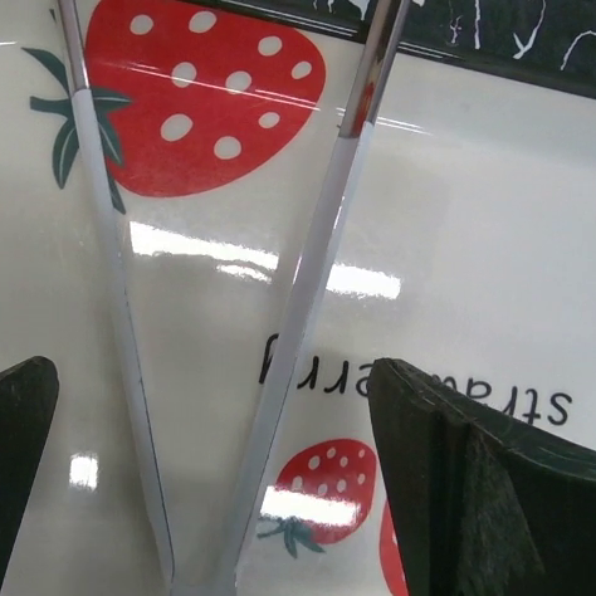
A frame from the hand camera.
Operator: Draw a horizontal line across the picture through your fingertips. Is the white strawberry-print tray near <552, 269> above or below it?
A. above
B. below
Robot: A. above
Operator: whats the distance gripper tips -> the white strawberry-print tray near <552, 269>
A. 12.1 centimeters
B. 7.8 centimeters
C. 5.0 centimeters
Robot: A. 12.1 centimeters
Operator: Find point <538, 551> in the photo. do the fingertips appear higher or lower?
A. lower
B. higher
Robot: B. higher
